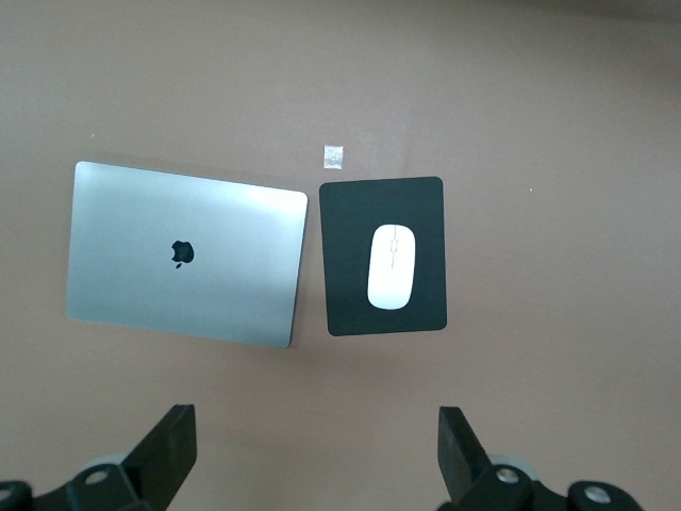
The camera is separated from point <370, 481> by 23 inches.
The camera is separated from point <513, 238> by 22 inches.
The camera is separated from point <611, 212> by 22 inches.
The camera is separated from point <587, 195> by 22 inches.
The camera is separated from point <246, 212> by 21 inches.
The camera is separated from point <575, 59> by 21 inches.
